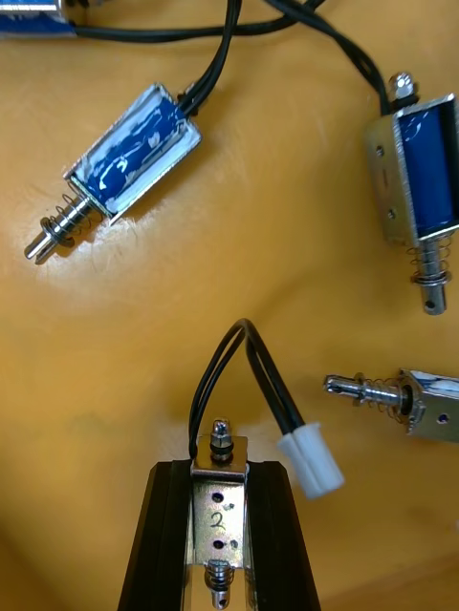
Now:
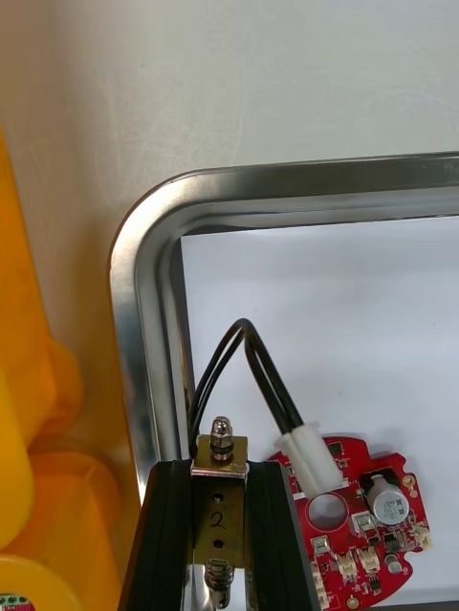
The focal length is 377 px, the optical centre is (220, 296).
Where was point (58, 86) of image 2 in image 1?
out of view
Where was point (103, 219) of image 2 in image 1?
out of view
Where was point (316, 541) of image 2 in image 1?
out of view
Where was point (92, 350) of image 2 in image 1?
out of view
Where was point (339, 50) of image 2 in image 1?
out of view
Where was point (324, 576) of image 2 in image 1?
out of view
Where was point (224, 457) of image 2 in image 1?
moved
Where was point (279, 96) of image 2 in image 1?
out of view
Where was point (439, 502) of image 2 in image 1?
out of view
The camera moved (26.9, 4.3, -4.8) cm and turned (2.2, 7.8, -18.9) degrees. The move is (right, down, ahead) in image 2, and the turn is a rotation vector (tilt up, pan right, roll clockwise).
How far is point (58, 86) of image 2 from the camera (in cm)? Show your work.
Same point in image 1: out of view, so can't triangulate
Depth ≈ 15.0 cm
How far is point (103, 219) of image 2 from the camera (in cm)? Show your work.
Same point in image 1: out of view, so can't triangulate
Depth ≈ 16.1 cm
